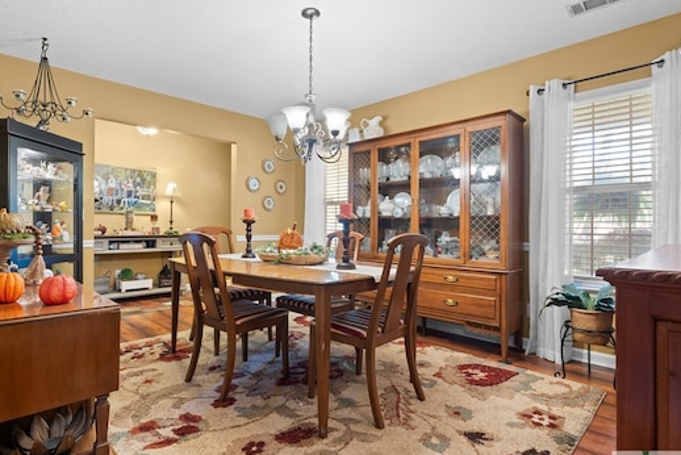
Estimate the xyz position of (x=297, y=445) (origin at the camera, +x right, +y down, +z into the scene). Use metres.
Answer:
(-0.20, 0.99, 1.75)

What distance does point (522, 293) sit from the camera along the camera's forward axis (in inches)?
133

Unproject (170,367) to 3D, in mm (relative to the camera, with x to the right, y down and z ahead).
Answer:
(-1195, 980, 2650)

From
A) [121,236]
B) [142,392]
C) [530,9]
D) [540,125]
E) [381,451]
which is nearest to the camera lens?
[381,451]

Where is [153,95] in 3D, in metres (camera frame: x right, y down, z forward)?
(-2.10, -1.48, 4.23)

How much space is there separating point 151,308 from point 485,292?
3.77 meters

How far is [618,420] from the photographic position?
1021 millimetres

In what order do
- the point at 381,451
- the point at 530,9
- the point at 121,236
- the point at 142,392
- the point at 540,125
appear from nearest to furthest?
the point at 381,451, the point at 142,392, the point at 530,9, the point at 540,125, the point at 121,236

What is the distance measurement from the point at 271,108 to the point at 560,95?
10.4 feet

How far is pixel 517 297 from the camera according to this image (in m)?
3.31

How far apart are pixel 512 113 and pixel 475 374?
205 cm

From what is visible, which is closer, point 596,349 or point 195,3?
point 195,3

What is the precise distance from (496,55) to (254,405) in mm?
3285

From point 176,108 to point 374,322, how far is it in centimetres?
373

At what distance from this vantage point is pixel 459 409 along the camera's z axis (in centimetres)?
215

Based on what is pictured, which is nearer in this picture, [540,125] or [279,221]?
[540,125]

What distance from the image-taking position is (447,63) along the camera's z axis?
3.51 metres

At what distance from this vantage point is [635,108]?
2880mm

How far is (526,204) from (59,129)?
4412 millimetres

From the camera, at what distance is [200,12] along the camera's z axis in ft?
8.70

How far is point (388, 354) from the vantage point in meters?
3.03

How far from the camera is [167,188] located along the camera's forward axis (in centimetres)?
576

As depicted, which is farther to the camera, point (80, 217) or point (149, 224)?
point (149, 224)
